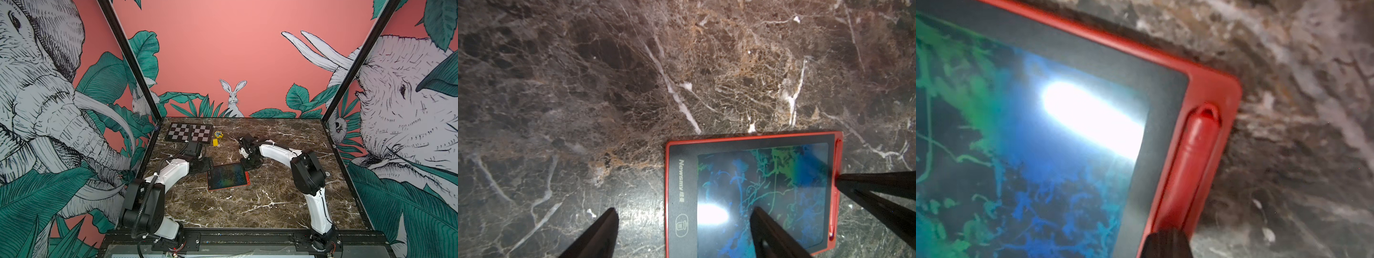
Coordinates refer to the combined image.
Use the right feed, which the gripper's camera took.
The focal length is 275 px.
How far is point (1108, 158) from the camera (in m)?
0.093
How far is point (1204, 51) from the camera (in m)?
0.079
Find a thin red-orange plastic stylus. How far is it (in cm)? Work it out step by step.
Pixel: (1196, 160)
Opposite edges: (1172, 165), (1204, 175)
Apparent size = √((1204 − 1172)² + (175 − 165)²) = 34 px
Actual size ≈ 1.1 cm
Depth = focal length × actual size ÷ apparent size = 275 × 1.1 ÷ 34 = 8.9 cm
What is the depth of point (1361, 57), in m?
0.071
